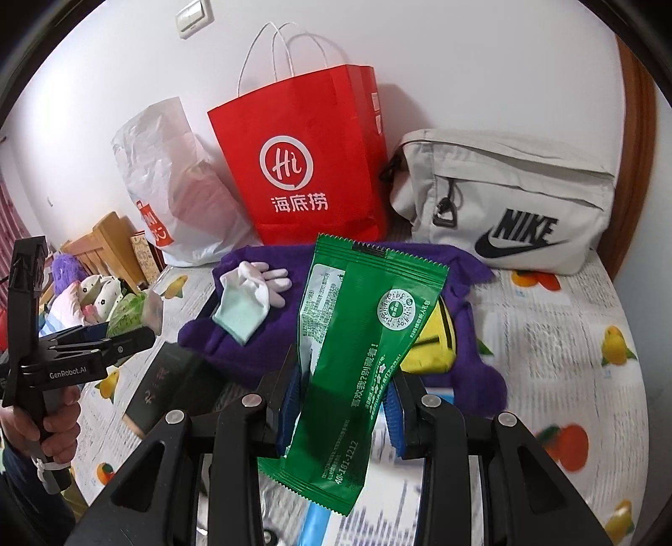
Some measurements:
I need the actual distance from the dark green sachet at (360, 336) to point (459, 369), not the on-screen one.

Approximately 157 mm.

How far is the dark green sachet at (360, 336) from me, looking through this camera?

The camera is 95 mm from the dark green sachet at (360, 336).

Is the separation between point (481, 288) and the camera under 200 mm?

No

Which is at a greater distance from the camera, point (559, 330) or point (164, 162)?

Point (164, 162) is further.

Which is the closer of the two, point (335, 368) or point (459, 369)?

Point (335, 368), I think.

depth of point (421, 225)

Its depth is about 340 mm.

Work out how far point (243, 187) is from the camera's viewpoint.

It's roughly 382 mm from the lens.

